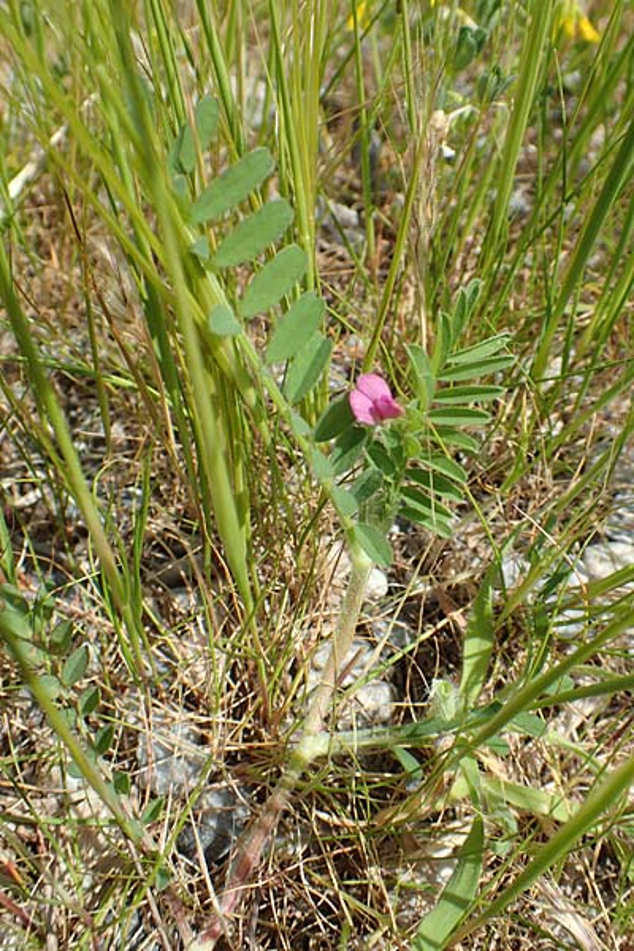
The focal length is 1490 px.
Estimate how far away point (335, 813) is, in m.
0.336
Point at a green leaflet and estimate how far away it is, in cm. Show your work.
Location: (454, 896)
Opposite edges: (428, 950), (481, 818)
Span in the image = sqrt((481 - 428)**2 + (950 - 818)**2) = 142 px
Real span ~ 3.0 cm
Depth = focal length * real span / span in the image = 1490 * 3.0 / 142 = 31.5 cm
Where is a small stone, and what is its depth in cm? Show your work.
Location: (214, 823)
Opposite edges: (190, 858), (238, 788)
Span in the image = sqrt((238 - 190)**2 + (858 - 788)**2) = 85 px
Real span ~ 1.9 cm
Depth = focal length * real span / span in the image = 1490 * 1.9 / 85 = 33.3 cm
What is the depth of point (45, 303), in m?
0.426
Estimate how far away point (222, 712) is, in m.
0.338
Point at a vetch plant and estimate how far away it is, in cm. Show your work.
Location: (370, 504)
Opposite edges: (208, 947), (474, 281)
Span in the image = sqrt((474 - 208)**2 + (947 - 281)**2) = 717 px
Real span ~ 14.8 cm
Depth = focal length * real span / span in the image = 1490 * 14.8 / 717 = 30.8 cm
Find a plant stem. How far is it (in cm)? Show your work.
Location: (294, 760)
Opposite edges: (208, 950), (370, 563)
Span in the image = sqrt((370 - 208)**2 + (950 - 563)**2) = 420 px
Real span ~ 9.0 cm
Depth = focal length * real span / span in the image = 1490 * 9.0 / 420 = 31.9 cm
